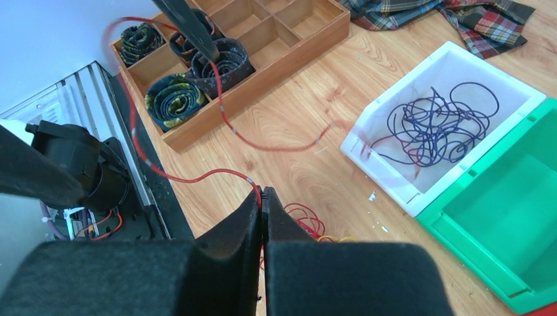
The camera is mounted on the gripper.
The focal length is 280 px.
For this photo, is the surface at [150, 229] or the surface at [234, 231] closer to the camera? Tell me briefly. Pretty sure it's the surface at [234, 231].
For this photo, is the surface at [498, 72] or the surface at [178, 155] closer to the camera? Tell me briefly. Pretty sure it's the surface at [498, 72].
For this photo, is the surface at [298, 290] or the surface at [504, 32] closer to the camera? Tell me briefly. Pretty sure it's the surface at [298, 290].
Can you tell if the surface at [344, 212] is more than 200 millimeters away from the camera? Answer yes or no. Yes
Please determine how far apart the surface at [234, 231] and the surface at [498, 72] are. Tell me briefly. It's about 370 millimeters.
Distance between the surface at [298, 290] and the surface at [150, 229] please
Tell me briefly. I get 414 millimeters.
Distance of the surface at [344, 212] relative to the surface at [178, 155]? Tell me briefly. Approximately 265 millimeters.
